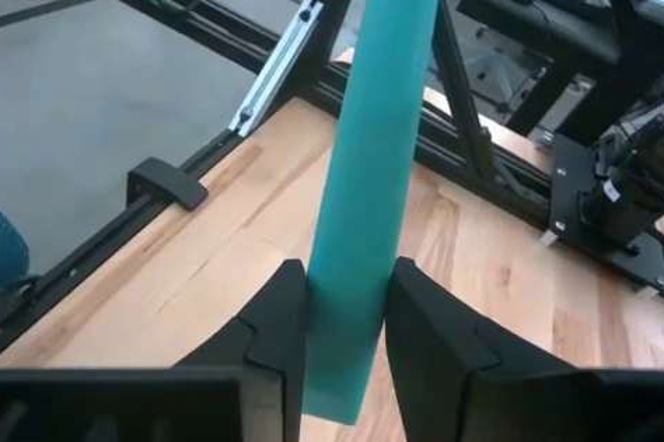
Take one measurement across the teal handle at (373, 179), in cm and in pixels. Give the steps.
Real span ≈ 1.7 cm
Edge pixels: (329, 170), (407, 186)
Apparent span = √((407 - 329)² + (186 - 170)²) = 80 px
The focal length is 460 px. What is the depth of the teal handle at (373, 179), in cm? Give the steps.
Distance from the camera = focal length · real span / apparent span = 460 · 1.7 / 80 = 9.8 cm
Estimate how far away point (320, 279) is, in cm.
9.8
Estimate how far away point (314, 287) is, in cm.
9.9
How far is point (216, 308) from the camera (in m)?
0.306
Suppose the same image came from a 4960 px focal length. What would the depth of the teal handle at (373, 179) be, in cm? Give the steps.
Distance from the camera = focal length · real span / apparent span = 4960 · 1.7 / 80 = 105.4 cm
